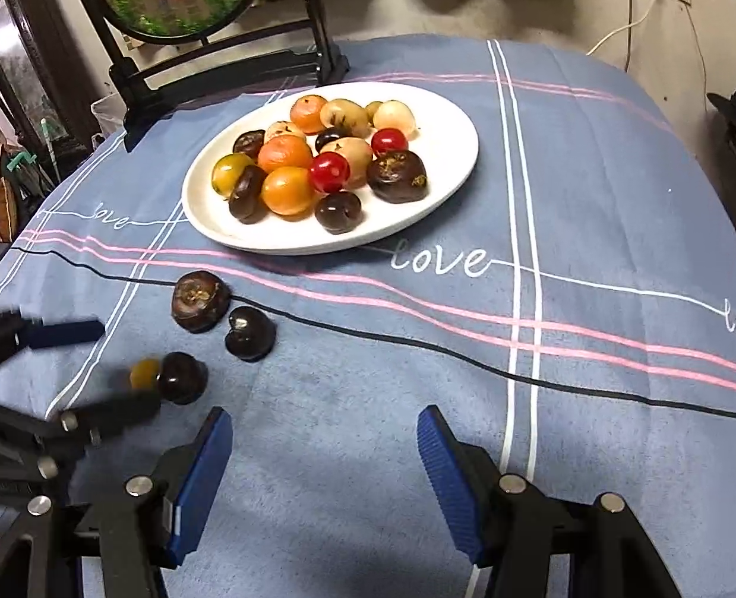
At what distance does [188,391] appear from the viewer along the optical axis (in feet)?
0.64

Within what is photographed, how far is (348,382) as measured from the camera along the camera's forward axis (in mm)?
194

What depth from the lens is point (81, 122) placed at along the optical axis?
108.3cm

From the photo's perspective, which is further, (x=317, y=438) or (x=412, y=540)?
(x=317, y=438)

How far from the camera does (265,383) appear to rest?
0.665ft

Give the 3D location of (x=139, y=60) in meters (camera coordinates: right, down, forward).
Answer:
(-0.876, -0.990, 1.019)

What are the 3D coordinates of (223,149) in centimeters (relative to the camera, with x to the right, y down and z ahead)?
(-14.4, -15.6, 33.1)

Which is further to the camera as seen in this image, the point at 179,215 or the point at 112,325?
the point at 179,215

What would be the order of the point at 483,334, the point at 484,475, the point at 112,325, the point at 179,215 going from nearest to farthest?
the point at 484,475, the point at 483,334, the point at 112,325, the point at 179,215

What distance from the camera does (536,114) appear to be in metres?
0.31

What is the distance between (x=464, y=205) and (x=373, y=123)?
131 mm

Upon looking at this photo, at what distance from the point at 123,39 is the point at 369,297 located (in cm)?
147.8

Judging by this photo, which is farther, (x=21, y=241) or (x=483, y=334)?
(x=21, y=241)

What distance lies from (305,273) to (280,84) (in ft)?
1.30

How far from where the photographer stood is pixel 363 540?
143 millimetres

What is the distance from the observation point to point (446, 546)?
0.14 m

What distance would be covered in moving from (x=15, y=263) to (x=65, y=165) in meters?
1.43

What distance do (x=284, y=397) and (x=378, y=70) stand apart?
0.44m

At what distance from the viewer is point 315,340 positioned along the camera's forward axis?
0.21m

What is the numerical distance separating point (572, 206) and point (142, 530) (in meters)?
0.29

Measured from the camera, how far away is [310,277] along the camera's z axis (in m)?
0.24

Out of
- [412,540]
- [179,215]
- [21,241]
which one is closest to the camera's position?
[412,540]

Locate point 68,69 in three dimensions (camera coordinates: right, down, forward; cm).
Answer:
(-120.8, -101.4, 90.7)
